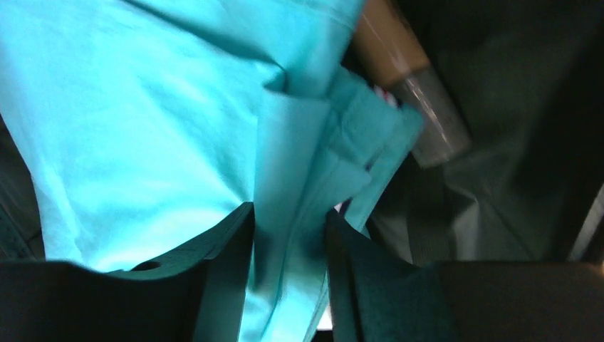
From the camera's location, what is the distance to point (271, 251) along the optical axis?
126 millimetres

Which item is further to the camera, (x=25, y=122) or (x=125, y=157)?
(x=25, y=122)

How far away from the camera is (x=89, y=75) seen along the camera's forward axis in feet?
0.57

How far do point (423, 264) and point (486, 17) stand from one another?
0.16 metres

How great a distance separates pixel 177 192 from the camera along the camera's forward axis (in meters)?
0.17

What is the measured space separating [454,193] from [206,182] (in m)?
0.15

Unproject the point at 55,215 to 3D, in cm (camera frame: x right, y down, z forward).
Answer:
(-21.1, 4.0, 26.3)

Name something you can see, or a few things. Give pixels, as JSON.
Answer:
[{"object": "clear cap", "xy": [409, 100]}]

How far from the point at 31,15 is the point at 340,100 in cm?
18.7

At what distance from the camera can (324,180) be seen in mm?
123

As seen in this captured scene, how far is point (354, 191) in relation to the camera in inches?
5.01

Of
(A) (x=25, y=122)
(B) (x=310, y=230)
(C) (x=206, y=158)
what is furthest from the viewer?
(A) (x=25, y=122)

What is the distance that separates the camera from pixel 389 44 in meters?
0.15

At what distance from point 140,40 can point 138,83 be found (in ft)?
0.07

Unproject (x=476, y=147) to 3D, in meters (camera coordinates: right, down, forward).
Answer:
(0.098, -0.012, 0.168)

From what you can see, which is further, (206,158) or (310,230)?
(206,158)

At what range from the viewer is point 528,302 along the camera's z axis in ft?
0.10

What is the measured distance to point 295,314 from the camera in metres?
0.13
